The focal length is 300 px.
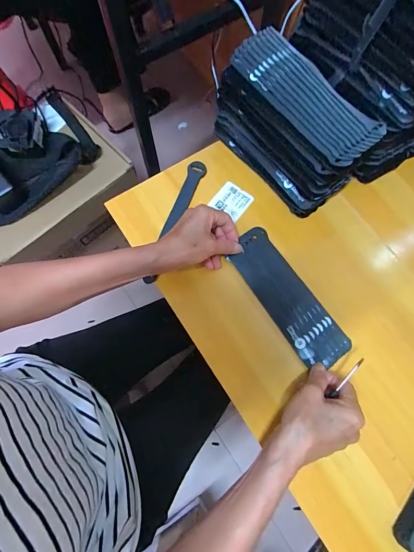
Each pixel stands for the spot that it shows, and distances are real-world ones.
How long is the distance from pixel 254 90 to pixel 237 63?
4.1cm

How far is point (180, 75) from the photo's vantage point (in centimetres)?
104.0

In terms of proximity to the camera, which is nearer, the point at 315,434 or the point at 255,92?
the point at 315,434

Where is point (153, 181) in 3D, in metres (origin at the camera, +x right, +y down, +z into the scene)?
(-0.081, -0.143, 0.450)

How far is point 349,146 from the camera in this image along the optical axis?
1.105 ft

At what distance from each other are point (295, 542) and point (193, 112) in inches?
54.45

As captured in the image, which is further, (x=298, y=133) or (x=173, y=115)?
(x=173, y=115)

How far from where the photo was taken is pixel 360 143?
33.5 cm

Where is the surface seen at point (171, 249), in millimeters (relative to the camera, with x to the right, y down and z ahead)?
(-40, -30, 338)

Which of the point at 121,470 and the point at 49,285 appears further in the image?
the point at 121,470

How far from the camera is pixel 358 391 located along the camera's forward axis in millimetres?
365

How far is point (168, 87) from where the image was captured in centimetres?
107.7

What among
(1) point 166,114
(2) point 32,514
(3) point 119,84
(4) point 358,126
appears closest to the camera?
(2) point 32,514

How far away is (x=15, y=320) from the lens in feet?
1.045

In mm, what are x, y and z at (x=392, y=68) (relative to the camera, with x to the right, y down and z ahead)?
(206, -231, 332)

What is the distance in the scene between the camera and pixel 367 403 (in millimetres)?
362

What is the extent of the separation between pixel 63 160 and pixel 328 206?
0.532 m

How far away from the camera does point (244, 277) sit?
0.409 m

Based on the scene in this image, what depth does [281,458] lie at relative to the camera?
272 millimetres

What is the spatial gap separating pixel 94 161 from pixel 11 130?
164 mm

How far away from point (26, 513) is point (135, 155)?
3.863 feet

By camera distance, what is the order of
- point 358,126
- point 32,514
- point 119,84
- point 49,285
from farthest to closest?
1. point 119,84
2. point 358,126
3. point 49,285
4. point 32,514

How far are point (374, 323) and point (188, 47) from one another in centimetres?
101.6
